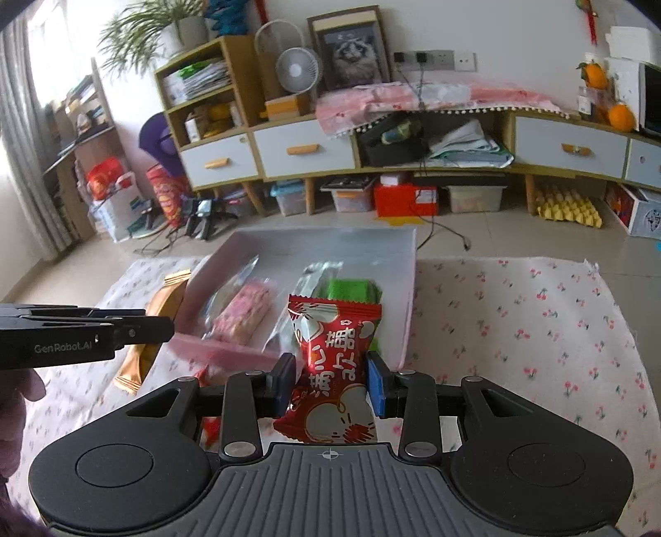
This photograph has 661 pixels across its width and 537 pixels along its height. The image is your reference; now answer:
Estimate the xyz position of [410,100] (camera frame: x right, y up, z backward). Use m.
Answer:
(0.249, 0.584, -0.832)

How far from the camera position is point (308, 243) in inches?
16.00

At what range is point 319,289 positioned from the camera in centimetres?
32.2

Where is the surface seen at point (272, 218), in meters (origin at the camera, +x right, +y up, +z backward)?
(-0.255, 0.290, -1.303)

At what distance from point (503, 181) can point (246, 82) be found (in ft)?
3.31

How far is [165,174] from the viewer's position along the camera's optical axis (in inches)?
51.32

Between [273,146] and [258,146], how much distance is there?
65 millimetres

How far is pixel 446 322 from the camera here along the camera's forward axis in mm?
295

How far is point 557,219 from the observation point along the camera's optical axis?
904 millimetres

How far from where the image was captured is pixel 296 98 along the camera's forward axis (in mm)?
927

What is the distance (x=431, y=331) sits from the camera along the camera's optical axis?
291 mm

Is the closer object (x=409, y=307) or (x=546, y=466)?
(x=546, y=466)

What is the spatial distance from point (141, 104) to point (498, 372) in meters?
1.97

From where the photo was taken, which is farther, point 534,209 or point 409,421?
point 534,209

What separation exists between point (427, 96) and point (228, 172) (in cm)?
82.6

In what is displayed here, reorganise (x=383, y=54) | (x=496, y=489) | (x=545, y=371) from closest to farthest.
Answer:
1. (x=496, y=489)
2. (x=545, y=371)
3. (x=383, y=54)

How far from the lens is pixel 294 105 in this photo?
940 millimetres

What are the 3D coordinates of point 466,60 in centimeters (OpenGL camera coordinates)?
(51.5, 86.0, -86.3)

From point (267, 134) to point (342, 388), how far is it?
1.10 m

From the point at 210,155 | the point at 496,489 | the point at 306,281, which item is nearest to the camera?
the point at 496,489

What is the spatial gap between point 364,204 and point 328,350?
1.08m

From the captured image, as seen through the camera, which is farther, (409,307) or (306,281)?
(306,281)

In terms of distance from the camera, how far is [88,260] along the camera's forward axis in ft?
5.14
